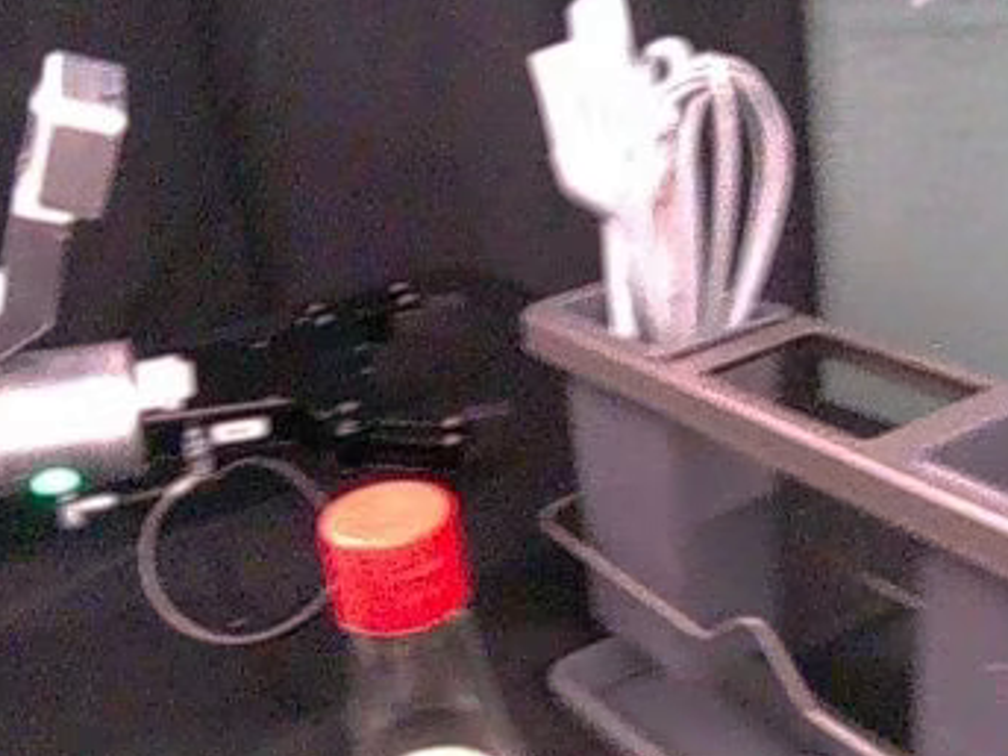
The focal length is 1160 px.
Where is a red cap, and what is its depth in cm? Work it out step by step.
Pixel: (392, 542)
Edge pixels: (382, 485), (405, 633)
Size in the image = sqrt((405 - 382)^2 + (633 - 485)^2) = 150 px
True size: about 3.3 cm
Depth = focal length * true size / size in the image = 1160 * 3.3 / 150 = 25.5 cm
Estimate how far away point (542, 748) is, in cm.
42.7
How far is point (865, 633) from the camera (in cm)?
46.8
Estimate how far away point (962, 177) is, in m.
0.890
